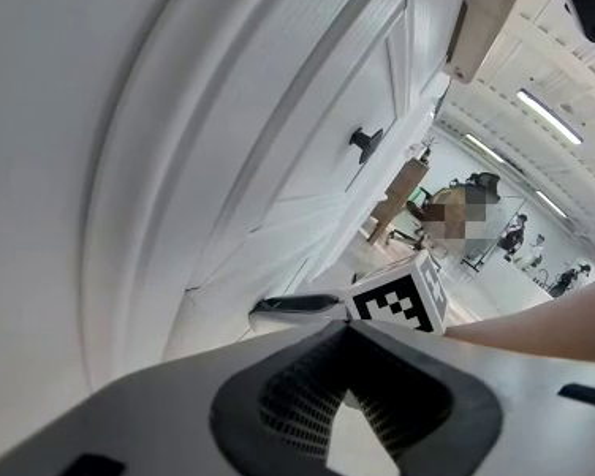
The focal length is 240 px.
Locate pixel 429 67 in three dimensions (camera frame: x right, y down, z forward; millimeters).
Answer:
(157, -212, 221)

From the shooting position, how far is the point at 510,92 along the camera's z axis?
2543 millimetres

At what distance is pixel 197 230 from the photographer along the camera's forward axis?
9.9 cm

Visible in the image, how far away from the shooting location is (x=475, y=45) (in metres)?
0.195

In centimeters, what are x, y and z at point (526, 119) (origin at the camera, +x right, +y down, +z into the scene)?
(412.7, -211.9, 280.3)

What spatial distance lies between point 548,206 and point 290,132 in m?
7.391

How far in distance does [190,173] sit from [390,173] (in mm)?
929

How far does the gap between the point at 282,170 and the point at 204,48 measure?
2.98 inches

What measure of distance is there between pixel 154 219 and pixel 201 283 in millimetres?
69

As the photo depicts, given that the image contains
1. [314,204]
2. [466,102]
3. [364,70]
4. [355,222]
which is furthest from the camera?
[466,102]

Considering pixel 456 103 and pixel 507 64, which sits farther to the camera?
pixel 456 103

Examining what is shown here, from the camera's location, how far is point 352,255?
1485mm

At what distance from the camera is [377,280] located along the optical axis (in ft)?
0.606

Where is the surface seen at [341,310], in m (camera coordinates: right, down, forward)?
(0.040, 0.071, 0.226)

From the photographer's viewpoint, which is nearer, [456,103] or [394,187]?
[394,187]

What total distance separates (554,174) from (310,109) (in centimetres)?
701.5

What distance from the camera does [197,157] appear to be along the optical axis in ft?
0.238

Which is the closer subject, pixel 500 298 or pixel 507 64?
pixel 507 64

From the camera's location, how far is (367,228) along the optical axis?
2019mm

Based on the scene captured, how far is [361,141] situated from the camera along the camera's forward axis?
19.8cm

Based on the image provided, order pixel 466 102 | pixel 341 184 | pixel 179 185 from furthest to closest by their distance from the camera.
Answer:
pixel 466 102, pixel 341 184, pixel 179 185

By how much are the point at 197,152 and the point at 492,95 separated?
5.271 m

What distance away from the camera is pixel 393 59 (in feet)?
0.425
